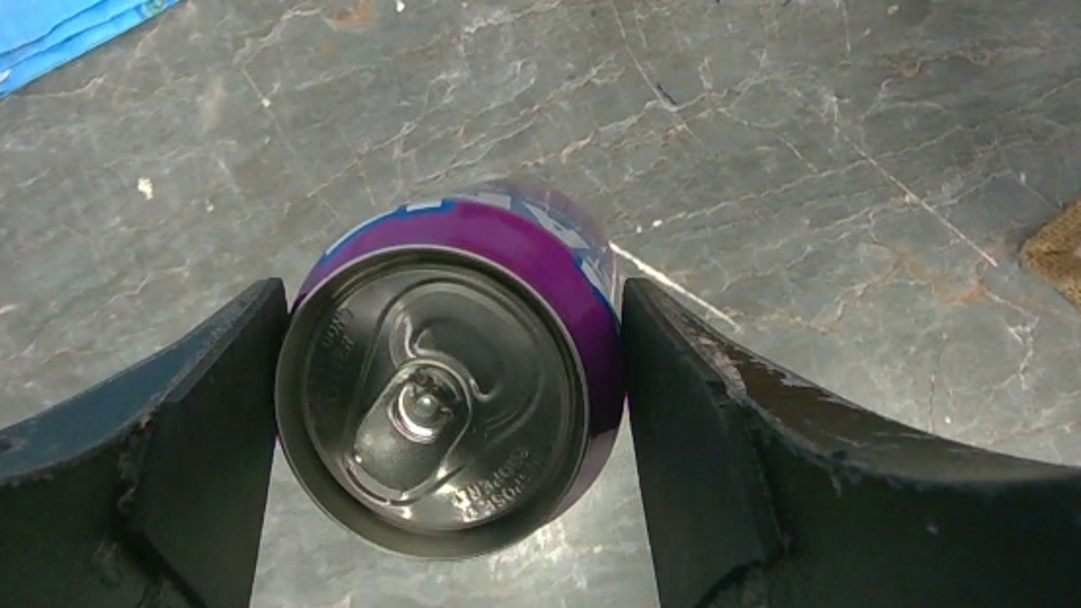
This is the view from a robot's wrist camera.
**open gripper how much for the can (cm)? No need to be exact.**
6 cm.

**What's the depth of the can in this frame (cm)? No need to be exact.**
12 cm.

